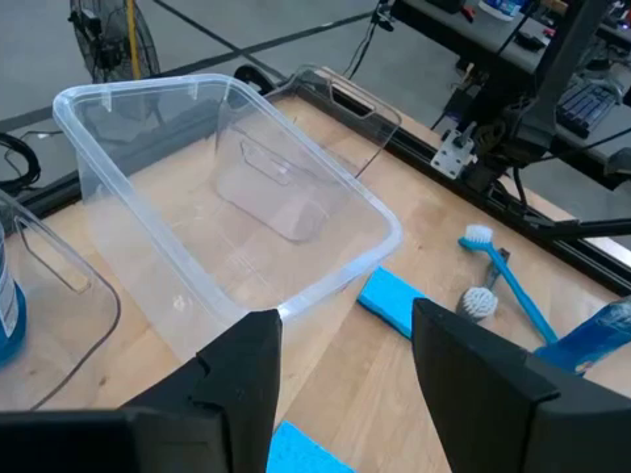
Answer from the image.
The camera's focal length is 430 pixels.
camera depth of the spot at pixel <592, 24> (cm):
59.2
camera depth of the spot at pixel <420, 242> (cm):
60.4
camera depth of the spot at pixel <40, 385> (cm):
31.1
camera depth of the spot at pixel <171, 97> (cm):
39.7
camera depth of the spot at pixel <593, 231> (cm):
67.1
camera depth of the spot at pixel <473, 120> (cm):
98.7
